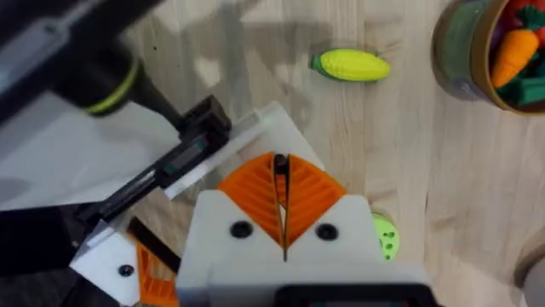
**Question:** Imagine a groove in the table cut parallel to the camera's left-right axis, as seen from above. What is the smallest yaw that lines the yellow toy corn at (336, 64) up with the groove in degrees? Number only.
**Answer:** 1

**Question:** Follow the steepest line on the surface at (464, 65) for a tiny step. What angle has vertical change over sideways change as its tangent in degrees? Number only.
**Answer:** 85

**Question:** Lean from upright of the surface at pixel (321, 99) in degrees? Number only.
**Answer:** 90

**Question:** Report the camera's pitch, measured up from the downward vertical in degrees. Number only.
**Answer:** 21

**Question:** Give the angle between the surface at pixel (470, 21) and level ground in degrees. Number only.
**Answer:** 85

